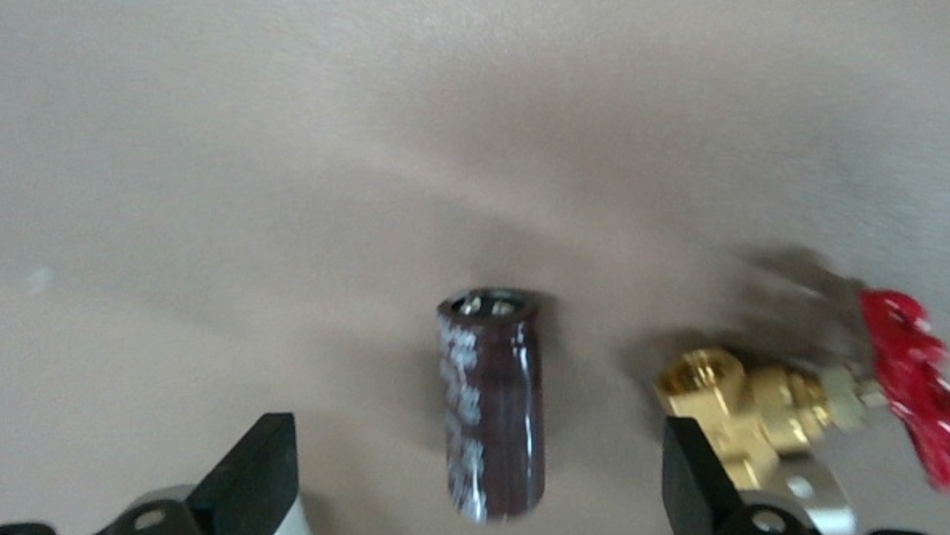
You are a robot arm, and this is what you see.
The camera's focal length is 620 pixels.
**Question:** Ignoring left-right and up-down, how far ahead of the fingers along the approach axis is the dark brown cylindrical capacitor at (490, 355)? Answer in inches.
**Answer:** approximately 0.3 inches

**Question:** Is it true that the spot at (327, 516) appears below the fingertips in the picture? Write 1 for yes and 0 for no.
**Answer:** 1

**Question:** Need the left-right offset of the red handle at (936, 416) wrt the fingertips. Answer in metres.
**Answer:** 0.107 metres to the right

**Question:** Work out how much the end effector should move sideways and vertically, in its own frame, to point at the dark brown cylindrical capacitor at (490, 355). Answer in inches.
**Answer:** 0.1 inches to the right, 0.9 inches up

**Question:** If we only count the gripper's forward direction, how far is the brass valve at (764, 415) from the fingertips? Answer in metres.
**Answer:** approximately 0.005 metres

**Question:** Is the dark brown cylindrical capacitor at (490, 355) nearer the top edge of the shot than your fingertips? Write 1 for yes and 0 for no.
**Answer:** 1

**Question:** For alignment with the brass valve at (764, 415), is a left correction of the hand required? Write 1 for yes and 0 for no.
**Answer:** 0

